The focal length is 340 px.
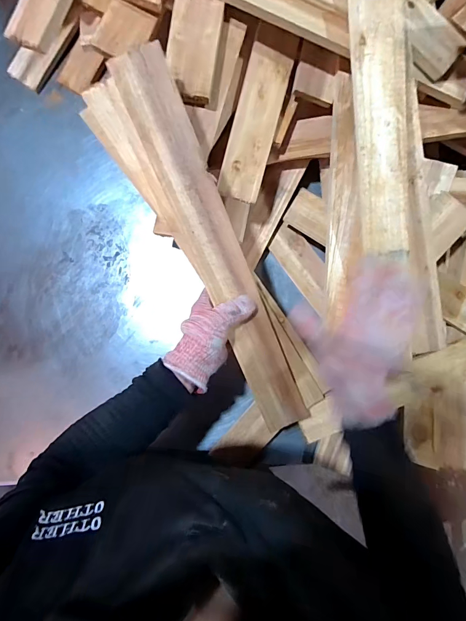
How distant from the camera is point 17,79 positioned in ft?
2.084

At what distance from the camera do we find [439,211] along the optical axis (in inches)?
19.53

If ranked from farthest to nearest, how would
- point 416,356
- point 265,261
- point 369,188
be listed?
point 265,261
point 416,356
point 369,188

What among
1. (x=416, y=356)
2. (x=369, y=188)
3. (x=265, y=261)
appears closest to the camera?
(x=369, y=188)

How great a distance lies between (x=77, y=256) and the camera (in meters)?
0.623

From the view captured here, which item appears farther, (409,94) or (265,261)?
(265,261)

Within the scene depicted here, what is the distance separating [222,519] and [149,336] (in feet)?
1.326

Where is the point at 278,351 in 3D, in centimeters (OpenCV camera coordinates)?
(6.1, 5.6, 46.7)

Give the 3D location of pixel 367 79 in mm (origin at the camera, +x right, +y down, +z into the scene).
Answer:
(164, -282, 420)

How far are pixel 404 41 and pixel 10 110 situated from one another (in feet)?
2.187

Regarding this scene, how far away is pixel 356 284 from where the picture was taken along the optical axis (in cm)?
36.6

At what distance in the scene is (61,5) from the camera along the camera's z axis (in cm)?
42.3

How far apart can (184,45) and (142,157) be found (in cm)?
15.8

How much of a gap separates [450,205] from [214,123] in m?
0.350

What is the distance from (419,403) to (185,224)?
1.516ft

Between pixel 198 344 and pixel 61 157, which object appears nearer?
pixel 198 344

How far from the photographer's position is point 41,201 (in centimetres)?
63.3

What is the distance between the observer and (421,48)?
42.2 centimetres

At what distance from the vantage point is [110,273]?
62.3 centimetres

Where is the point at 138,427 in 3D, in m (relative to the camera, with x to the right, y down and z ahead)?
(-0.107, 0.131, 0.386)

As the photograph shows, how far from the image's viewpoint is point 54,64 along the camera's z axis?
2.079 feet

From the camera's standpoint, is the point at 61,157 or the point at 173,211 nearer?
the point at 173,211

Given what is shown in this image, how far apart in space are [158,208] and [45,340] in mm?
367
